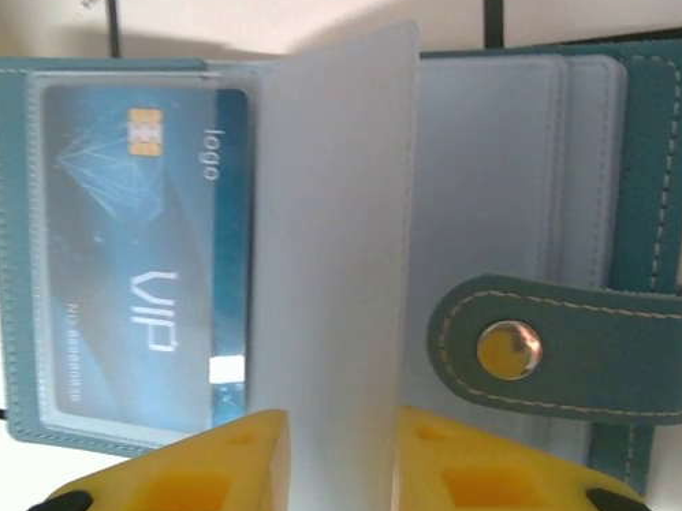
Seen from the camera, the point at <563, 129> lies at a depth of 10 cm.
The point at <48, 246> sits 13 cm from the camera.
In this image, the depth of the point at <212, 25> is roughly 13 cm.
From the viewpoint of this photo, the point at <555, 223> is 10 cm away.
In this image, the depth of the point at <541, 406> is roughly 9 cm.
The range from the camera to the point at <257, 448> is 8 cm.
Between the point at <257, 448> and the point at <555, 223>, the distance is 7 cm.
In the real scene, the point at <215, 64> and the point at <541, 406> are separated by 10 cm, point to point.
